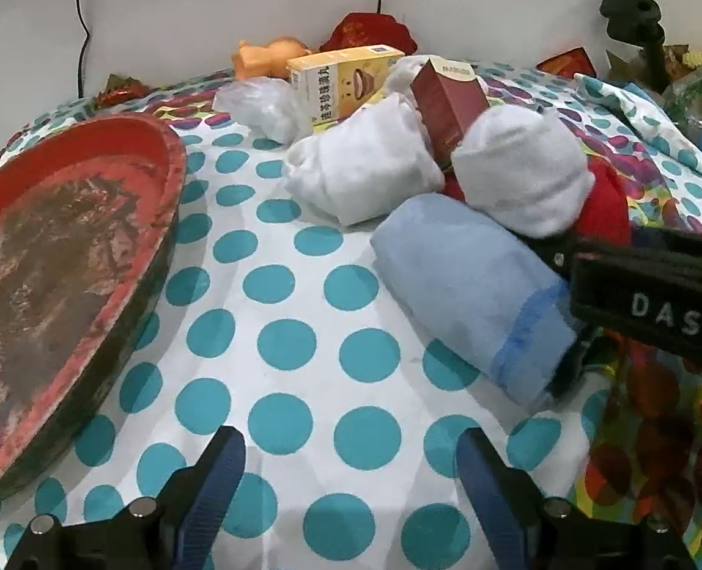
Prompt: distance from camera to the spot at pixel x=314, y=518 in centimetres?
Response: 10.9 cm

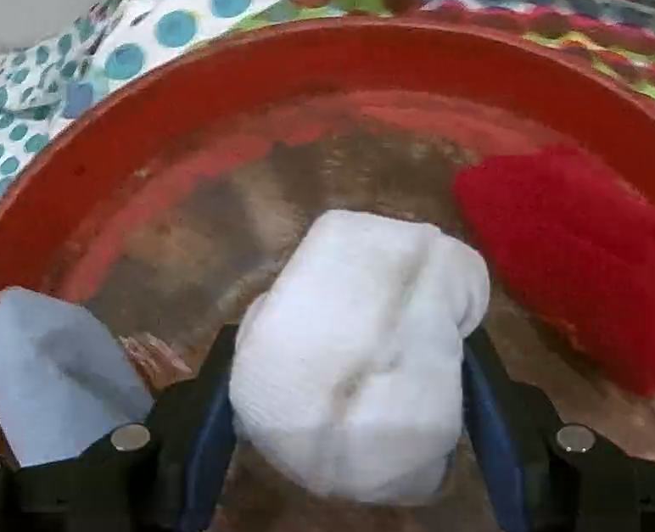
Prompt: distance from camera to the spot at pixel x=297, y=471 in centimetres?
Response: 9.4 cm

